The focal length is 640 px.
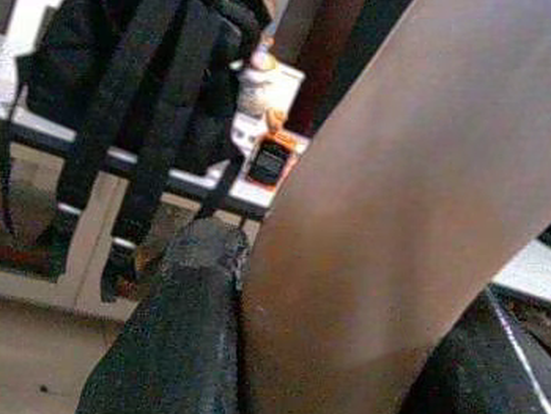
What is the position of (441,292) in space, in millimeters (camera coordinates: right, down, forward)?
(16, 8, 63)

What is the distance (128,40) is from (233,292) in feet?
2.31

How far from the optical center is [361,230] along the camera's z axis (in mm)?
62

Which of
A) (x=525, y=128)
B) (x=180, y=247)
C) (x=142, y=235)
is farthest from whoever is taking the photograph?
(x=142, y=235)

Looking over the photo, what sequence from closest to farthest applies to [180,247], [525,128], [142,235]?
[525,128]
[180,247]
[142,235]

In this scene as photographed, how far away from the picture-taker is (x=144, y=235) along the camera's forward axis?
77.3 cm

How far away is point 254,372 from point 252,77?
841mm

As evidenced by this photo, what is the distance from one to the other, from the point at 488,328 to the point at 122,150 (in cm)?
75.2

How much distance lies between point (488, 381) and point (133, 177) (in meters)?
0.72

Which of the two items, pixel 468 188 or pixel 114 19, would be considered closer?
pixel 468 188

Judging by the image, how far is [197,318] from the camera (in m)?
0.07

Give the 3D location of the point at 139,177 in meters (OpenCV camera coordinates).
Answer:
(-0.162, -0.035, 0.754)

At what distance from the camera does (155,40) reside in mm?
736

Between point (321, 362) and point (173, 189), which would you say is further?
point (173, 189)

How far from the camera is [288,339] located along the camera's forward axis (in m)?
0.07

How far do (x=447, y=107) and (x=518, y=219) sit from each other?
0.01m

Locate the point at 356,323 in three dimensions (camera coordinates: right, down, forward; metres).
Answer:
(0.008, 0.012, 0.064)

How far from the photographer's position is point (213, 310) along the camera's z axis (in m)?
0.07

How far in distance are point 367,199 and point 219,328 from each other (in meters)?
0.02

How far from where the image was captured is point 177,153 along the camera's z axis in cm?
77.7

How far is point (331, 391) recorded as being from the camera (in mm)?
68

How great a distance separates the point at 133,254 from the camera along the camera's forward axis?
775mm

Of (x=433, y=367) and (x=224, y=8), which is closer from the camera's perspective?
(x=433, y=367)
